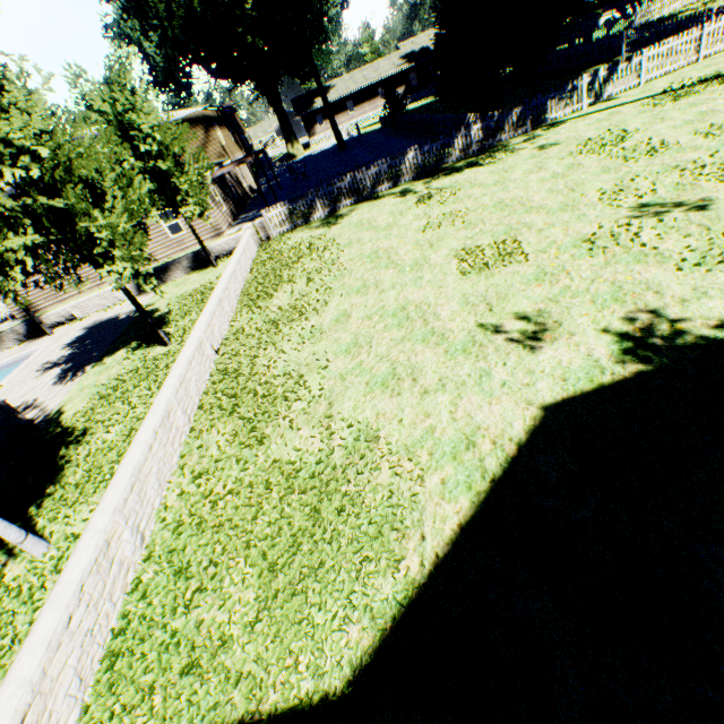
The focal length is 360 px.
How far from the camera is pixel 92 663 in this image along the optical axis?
13.2 ft

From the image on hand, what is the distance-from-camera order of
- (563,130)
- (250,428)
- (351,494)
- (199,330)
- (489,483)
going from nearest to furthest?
(489,483)
(351,494)
(250,428)
(199,330)
(563,130)

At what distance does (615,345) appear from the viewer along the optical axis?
5.13m

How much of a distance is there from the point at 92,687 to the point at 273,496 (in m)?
2.63

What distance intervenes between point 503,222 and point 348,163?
900 inches

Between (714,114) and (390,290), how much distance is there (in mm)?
11031

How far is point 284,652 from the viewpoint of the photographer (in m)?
3.54

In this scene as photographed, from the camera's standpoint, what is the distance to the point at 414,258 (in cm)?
991

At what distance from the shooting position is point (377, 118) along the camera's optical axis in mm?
55844

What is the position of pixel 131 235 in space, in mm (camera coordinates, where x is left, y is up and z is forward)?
(5510, 3019, 8664)

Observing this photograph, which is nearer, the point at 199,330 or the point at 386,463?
the point at 386,463

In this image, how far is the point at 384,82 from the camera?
53.4m

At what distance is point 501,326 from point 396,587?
14.7 feet

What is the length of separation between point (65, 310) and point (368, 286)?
17.3 metres

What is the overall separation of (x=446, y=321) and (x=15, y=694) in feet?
23.6

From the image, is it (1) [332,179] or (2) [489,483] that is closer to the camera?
(2) [489,483]

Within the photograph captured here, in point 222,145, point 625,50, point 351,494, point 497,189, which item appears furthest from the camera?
point 222,145

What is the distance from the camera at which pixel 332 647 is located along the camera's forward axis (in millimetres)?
3465

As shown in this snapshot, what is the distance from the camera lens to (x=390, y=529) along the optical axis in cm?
413

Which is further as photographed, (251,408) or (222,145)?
(222,145)

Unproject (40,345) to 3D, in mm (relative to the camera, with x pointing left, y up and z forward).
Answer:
(14878, 758, 16734)

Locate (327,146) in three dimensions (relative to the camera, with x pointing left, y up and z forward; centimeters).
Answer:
(457, 2856, 4797)

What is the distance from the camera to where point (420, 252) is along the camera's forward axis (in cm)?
1007
